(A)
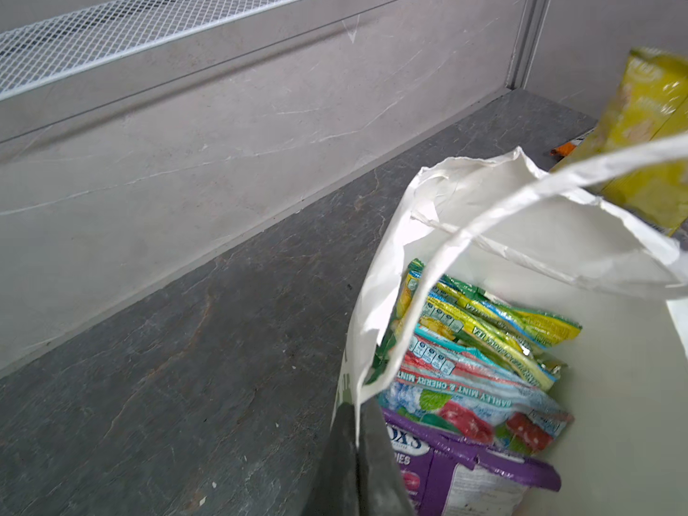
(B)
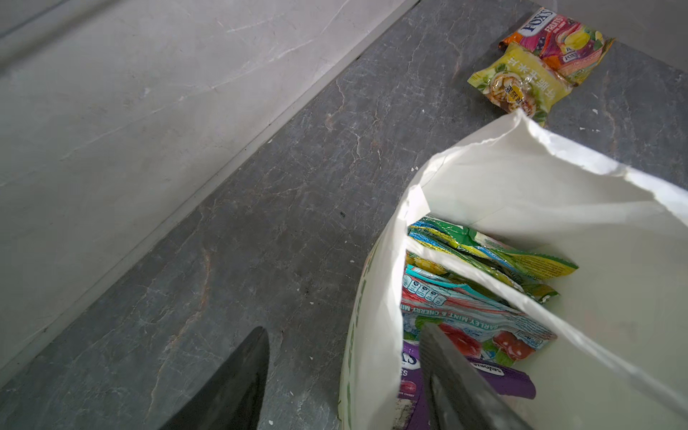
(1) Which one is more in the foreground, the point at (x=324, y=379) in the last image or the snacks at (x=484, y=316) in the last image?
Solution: It looks like the snacks at (x=484, y=316) in the last image is nearer.
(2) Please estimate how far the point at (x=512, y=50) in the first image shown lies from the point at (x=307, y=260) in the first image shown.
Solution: About 64.3 cm.
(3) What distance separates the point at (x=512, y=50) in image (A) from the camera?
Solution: About 66.8 cm from the camera.
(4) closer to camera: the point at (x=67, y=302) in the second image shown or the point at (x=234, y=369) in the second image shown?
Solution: The point at (x=234, y=369) in the second image shown is nearer.
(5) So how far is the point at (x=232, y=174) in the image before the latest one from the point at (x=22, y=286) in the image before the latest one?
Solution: ~27.8 cm
